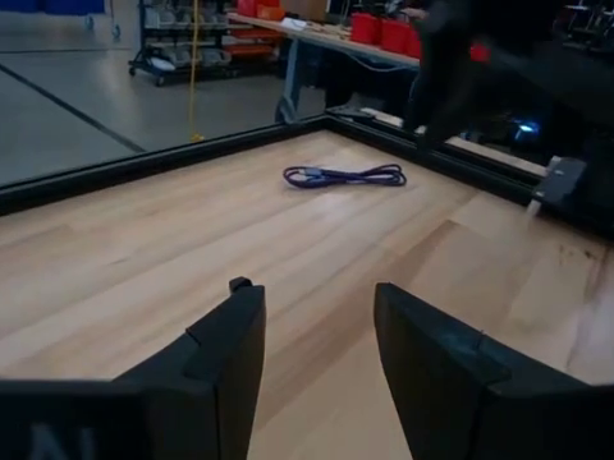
depth check: the point at (369, 77) vs the point at (310, 281), which is farther
The point at (369, 77).

Depth check: is the point at (69, 42) in front of the point at (471, 375) from the camera's point of view?
No.

Checking: how far is the point at (471, 375) from the point at (1, 84)?
4.12 metres.

Camera distance of the point at (1, 84)?
3.16 metres.

Depth ordering question: the point at (452, 207) in front of the point at (26, 153) relative to the camera?
Yes.

